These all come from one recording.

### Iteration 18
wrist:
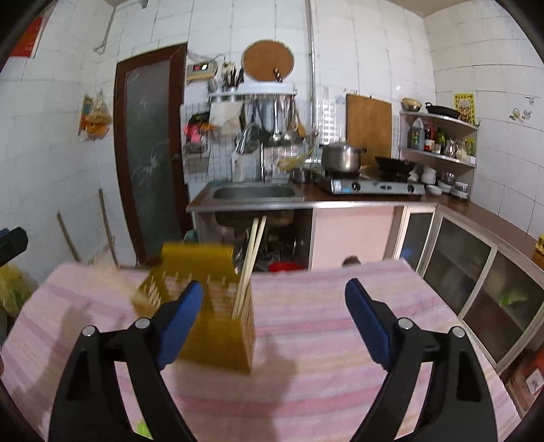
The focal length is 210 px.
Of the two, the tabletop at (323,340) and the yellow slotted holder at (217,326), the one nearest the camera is the yellow slotted holder.
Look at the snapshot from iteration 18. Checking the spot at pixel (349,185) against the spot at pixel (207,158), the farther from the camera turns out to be the spot at pixel (207,158).
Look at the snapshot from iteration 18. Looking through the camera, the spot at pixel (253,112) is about 49.6 inches away.

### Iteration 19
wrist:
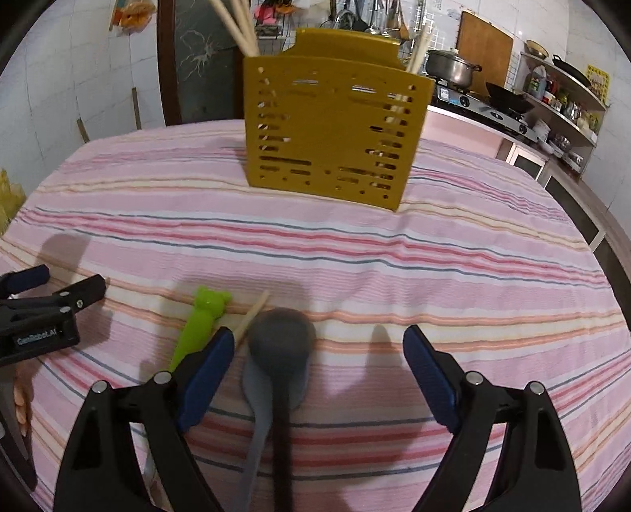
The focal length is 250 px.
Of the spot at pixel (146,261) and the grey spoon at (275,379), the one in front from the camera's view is the grey spoon at (275,379).
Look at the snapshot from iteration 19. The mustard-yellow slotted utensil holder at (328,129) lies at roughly 7.2 inches from the camera.

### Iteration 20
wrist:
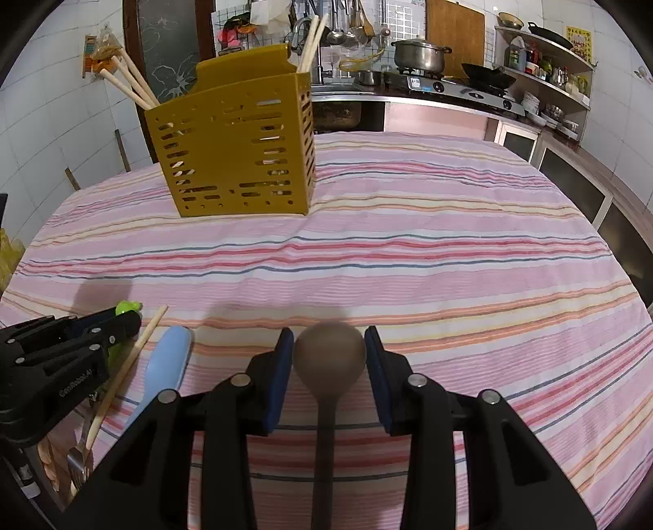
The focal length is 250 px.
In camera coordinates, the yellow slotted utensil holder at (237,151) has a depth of 7.5 inches.
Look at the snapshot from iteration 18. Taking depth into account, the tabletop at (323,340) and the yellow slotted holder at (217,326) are 7.2 inches apart.
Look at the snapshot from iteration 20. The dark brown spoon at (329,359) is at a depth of 4.2 inches.
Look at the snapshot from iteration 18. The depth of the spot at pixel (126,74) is 41.0 inches.
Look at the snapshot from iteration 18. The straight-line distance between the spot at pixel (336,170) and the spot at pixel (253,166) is 22.7 inches.
